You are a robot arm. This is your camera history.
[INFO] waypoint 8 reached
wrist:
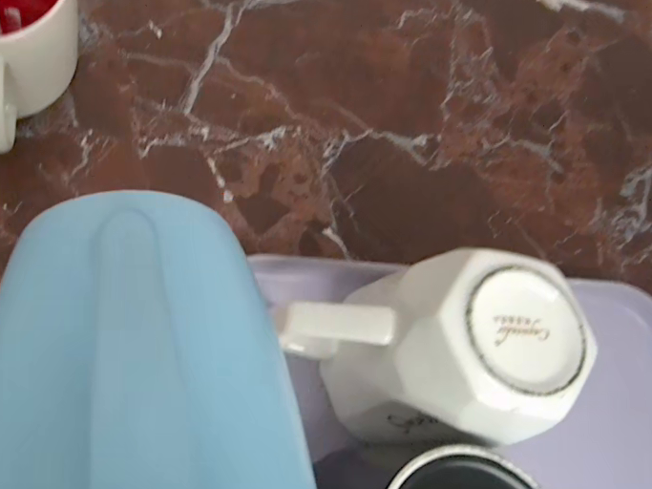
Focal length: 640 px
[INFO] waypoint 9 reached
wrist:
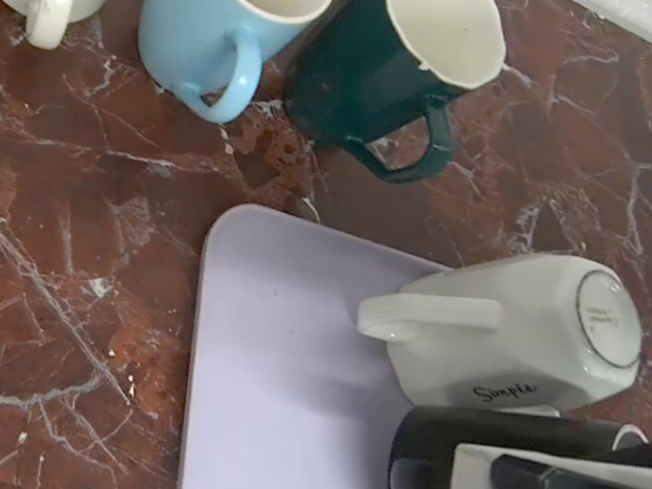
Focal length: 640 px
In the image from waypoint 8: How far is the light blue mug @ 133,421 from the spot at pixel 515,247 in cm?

About 36.7 cm.

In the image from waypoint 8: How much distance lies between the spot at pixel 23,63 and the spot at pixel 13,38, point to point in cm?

About 2.1 cm.

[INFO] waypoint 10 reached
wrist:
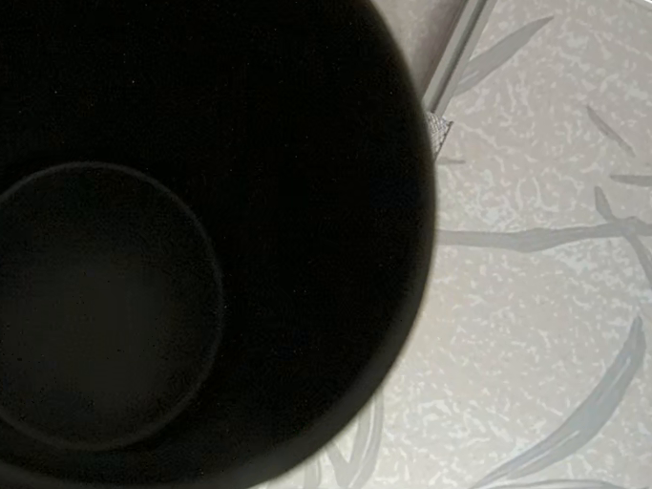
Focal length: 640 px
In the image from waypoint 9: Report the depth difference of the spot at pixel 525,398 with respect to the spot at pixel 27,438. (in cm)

About 9.5 cm.

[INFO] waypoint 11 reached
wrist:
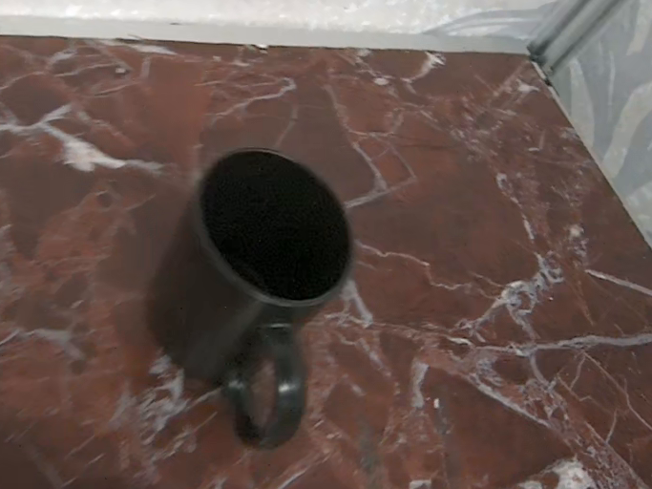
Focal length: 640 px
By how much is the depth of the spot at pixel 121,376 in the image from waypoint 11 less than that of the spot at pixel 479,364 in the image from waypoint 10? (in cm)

51.1 cm.

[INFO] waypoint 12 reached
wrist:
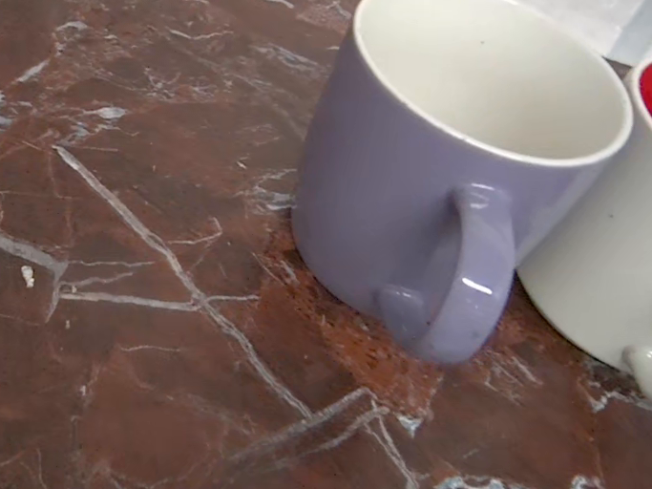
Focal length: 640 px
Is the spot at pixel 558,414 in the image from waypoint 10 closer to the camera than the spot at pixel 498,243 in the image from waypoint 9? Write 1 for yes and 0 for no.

0

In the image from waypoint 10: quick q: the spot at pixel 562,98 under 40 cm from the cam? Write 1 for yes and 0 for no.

0

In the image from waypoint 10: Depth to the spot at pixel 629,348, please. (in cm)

About 87.0 cm.

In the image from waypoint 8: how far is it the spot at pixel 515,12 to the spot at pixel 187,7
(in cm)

About 22.8 cm.

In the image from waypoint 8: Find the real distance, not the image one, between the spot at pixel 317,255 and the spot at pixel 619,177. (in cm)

About 20.8 cm.

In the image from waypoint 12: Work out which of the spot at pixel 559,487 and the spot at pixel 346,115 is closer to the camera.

The spot at pixel 346,115.

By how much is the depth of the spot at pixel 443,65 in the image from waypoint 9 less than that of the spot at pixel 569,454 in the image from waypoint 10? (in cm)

48.3 cm.

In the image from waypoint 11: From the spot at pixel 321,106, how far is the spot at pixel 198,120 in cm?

About 10.6 cm.

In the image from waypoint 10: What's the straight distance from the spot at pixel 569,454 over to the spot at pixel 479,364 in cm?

About 13.5 cm.

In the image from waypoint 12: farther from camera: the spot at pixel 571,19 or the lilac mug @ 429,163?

The spot at pixel 571,19.

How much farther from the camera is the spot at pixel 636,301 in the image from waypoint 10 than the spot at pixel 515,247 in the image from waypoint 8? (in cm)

44.5 cm.

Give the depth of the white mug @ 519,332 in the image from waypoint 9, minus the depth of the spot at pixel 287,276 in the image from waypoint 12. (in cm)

11.2 cm.

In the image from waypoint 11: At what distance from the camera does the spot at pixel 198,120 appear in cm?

About 44.4 cm.

